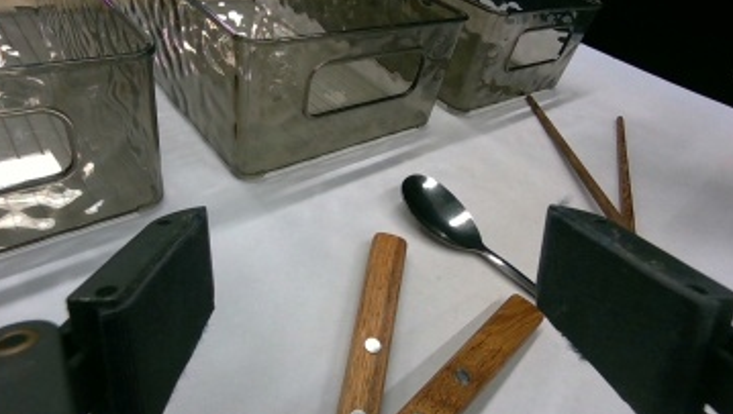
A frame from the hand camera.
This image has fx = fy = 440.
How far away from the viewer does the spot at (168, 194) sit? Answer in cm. 21.2 centimeters
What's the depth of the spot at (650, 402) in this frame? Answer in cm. 7.1 centimeters
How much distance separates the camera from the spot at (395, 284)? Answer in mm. 187 millimeters
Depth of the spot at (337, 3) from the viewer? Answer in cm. 35.9 centimeters
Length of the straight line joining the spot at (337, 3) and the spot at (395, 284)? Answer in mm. 266 millimeters
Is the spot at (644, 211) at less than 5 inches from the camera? no
